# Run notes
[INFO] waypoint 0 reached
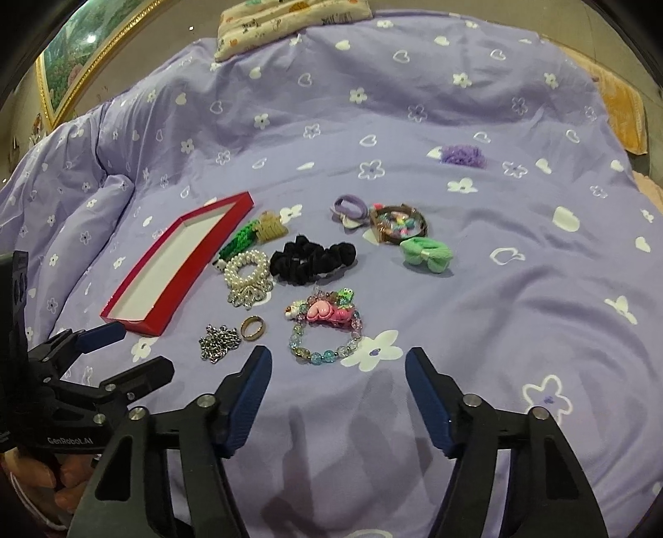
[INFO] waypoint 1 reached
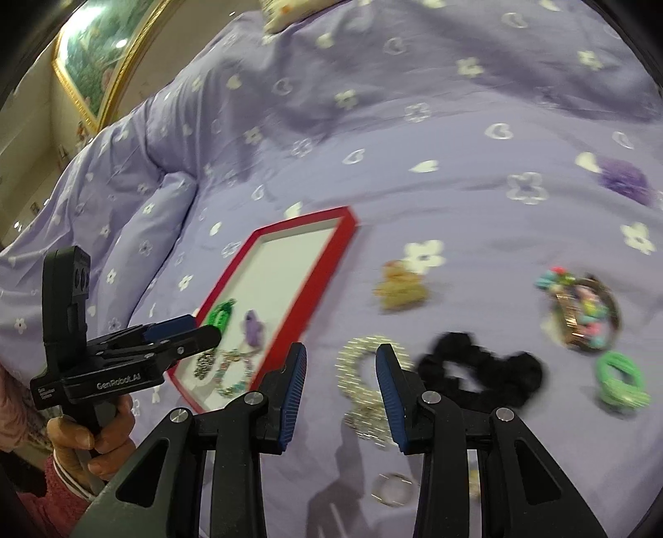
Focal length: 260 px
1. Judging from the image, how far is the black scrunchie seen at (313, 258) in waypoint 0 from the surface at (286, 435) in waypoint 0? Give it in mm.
161 mm
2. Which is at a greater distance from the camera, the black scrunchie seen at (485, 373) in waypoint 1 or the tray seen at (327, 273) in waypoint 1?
The tray
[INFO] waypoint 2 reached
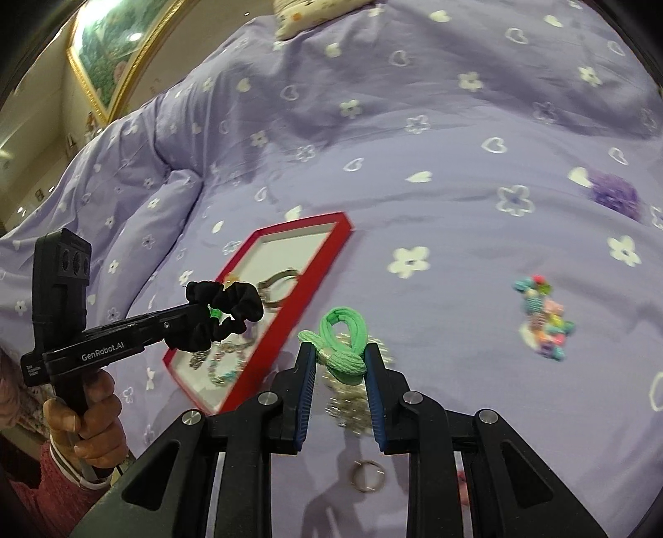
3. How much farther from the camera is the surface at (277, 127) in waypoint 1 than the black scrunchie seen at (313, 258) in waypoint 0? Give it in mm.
232 mm
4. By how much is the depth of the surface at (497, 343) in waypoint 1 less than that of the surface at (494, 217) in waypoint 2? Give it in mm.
75 mm
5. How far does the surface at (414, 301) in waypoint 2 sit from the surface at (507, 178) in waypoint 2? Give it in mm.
212 mm
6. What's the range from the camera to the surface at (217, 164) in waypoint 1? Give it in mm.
607 mm
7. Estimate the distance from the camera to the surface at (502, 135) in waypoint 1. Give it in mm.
266 mm
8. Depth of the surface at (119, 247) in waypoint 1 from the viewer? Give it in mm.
574 mm
